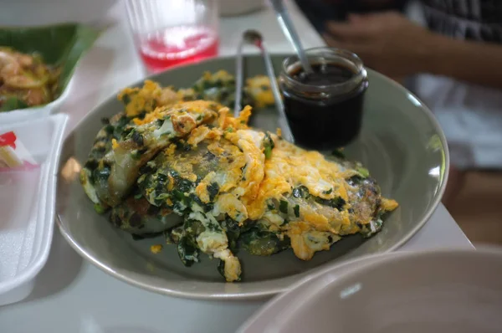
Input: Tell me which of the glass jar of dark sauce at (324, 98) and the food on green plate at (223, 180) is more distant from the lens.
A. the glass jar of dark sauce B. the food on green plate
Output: A. the glass jar of dark sauce
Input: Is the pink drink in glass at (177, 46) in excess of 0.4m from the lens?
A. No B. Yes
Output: B. Yes
